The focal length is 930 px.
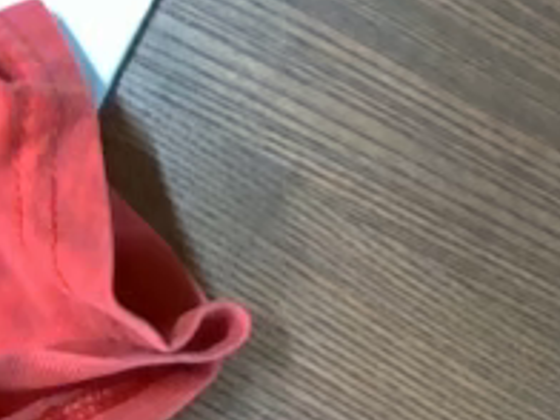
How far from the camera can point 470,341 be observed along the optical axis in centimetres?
20.6

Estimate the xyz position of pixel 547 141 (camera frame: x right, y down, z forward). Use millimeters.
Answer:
(61, -16, 208)

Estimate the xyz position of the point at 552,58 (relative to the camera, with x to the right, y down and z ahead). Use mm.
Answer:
(62, -35, 209)

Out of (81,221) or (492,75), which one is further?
(492,75)

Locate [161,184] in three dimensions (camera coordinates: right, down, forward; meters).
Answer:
(-0.024, -0.005, 0.210)

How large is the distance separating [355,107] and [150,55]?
0.147 ft

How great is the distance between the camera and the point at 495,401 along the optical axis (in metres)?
0.205

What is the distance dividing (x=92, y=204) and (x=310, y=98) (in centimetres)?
5.8

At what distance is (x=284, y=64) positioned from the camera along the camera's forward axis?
0.690 feet

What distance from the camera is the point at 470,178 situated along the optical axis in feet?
0.682

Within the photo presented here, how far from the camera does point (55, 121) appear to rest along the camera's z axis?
180 millimetres

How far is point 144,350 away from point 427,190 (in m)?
0.073

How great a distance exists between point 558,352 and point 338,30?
88 mm

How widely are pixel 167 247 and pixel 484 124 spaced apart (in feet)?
0.244

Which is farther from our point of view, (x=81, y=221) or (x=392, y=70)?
(x=392, y=70)

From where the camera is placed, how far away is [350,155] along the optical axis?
8.22 inches

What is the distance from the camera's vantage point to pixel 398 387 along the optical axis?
206 mm

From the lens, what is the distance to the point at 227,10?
0.211m

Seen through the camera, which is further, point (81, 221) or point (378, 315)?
point (378, 315)

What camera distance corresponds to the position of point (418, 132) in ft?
0.684

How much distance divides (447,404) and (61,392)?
3.32 inches
